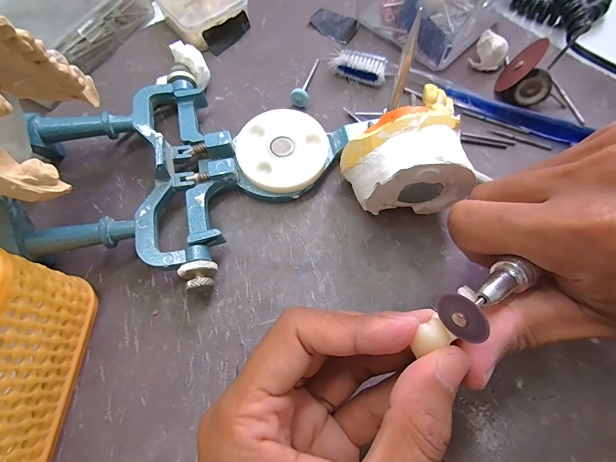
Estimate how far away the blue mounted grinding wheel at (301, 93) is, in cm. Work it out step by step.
Edges: (316, 59), (302, 108)
Physical span: about 3.6 cm
Apparent span = sqrt((316 - 302)^2 + (108 - 59)^2) = 51 px
Focal length: about 330 px
Distance = focal length * physical span / apparent span = 330 * 3.6 / 51 = 23.3 cm
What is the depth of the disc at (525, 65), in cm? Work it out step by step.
Edges: (494, 91), (548, 39)
Physical span: about 5.1 cm
Apparent span = sqrt((548 - 494)^2 + (91 - 39)^2) = 75 px
Distance = focal length * physical span / apparent span = 330 * 5.1 / 75 = 22.4 cm
